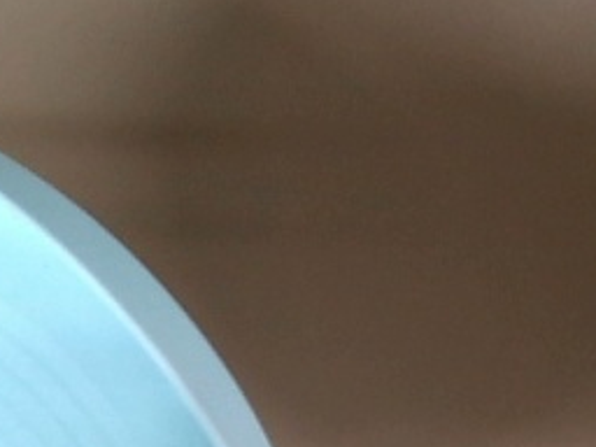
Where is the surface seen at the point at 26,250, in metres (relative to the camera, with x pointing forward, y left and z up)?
(0.157, 0.045, -0.005)

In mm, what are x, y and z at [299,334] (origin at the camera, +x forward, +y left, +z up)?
(342, -1, -42)

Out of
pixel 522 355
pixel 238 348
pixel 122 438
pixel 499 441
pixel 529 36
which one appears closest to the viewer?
pixel 122 438

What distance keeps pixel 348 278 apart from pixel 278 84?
7.2 centimetres

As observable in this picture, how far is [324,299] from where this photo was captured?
1.081 ft

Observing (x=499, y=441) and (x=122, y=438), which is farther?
(x=499, y=441)

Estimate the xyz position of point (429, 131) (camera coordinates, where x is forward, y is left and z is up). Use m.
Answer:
(0.284, -0.041, 0.028)

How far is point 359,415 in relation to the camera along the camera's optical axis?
35.0 cm

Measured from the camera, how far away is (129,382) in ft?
0.518

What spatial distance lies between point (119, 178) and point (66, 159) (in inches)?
0.88

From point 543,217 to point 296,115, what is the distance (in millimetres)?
86

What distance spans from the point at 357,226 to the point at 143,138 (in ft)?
0.271

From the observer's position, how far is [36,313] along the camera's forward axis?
16.2cm

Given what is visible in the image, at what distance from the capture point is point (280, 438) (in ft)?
1.223

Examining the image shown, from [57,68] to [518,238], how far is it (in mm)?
170

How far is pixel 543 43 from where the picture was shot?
0.845ft

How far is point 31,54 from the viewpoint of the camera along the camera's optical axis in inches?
13.01

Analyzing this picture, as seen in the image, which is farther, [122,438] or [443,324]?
[443,324]

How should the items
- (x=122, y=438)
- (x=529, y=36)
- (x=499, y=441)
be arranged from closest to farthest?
(x=122, y=438) → (x=529, y=36) → (x=499, y=441)

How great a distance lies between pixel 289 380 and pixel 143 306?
22.6cm

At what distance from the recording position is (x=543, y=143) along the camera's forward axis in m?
0.270

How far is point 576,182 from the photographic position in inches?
10.71
